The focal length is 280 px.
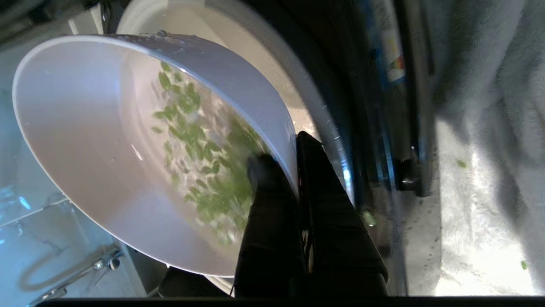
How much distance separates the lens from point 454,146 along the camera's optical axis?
21.4 cm

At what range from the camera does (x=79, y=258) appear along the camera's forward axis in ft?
3.60

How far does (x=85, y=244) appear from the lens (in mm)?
1112

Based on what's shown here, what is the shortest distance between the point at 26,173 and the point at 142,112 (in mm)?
553

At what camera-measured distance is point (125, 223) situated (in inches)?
5.93

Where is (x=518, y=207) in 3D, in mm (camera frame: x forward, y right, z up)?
(197, 178, -38)

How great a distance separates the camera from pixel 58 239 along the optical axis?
3.421 feet

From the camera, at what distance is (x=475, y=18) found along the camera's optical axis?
6.96 inches

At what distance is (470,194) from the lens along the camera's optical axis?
223 millimetres

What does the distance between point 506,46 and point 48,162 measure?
26.5cm

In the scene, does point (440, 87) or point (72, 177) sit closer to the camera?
point (72, 177)

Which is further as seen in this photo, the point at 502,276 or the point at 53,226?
the point at 53,226

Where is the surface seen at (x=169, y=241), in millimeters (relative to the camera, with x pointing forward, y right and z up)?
(156, -59, -49)

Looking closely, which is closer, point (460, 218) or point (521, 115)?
point (521, 115)

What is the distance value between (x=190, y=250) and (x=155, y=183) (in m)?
0.04

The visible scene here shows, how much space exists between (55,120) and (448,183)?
27.4 centimetres

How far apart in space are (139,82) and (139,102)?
0.01 meters

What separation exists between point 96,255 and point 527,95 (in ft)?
4.60

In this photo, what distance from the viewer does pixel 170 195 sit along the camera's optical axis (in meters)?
0.16

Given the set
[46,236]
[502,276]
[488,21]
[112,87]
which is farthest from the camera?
[46,236]

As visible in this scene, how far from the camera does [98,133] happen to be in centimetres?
13.9

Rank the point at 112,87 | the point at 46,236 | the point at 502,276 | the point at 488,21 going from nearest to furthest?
the point at 112,87, the point at 488,21, the point at 502,276, the point at 46,236

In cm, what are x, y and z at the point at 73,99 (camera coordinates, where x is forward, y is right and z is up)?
(12.4, -9.1, 2.6)
